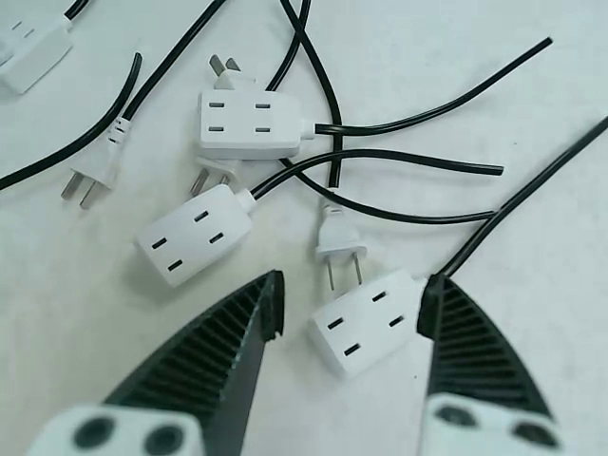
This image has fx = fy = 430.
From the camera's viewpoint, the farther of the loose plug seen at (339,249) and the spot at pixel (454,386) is the loose plug seen at (339,249).
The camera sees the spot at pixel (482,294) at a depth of 8 inches.
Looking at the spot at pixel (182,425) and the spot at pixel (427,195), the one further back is the spot at pixel (427,195).
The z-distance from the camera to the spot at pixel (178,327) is 8 inches.
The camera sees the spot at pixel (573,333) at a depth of 7 inches.
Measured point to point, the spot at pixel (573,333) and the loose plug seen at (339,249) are 4 inches apart.
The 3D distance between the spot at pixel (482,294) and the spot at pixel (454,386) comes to 5 inches.
